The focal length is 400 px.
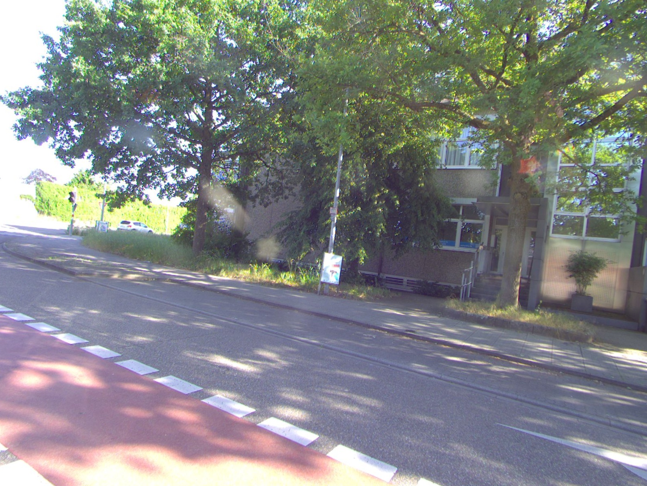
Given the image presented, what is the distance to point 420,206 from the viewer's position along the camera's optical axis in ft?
48.5

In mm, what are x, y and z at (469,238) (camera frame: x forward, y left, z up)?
(22217, -8031, 244)

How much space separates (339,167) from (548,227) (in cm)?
1004

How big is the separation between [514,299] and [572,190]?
643cm

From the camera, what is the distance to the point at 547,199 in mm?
14220

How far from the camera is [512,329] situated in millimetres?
9594

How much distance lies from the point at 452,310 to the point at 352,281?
5850mm

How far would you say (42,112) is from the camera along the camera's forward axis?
483 inches

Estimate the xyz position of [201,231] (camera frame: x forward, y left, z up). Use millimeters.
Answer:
(16416, 5052, 445)

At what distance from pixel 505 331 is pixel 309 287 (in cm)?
571

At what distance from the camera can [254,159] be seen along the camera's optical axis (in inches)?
907

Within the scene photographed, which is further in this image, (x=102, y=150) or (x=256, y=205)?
(x=256, y=205)

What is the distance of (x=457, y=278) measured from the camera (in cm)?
1889

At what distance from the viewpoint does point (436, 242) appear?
16614 millimetres

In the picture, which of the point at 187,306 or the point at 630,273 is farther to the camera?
the point at 630,273

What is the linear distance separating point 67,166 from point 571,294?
2173cm

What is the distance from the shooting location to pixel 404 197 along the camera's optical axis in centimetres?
1635

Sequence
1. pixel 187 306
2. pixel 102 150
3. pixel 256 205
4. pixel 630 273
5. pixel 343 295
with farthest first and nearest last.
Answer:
pixel 256 205
pixel 102 150
pixel 630 273
pixel 343 295
pixel 187 306

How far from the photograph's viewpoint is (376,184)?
1419 centimetres

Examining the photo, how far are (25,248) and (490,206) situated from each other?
732 inches

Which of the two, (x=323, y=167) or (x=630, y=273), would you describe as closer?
(x=323, y=167)

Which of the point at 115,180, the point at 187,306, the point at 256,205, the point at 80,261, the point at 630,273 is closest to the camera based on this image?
the point at 187,306

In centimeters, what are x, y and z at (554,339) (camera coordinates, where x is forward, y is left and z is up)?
(898, -515, -209)
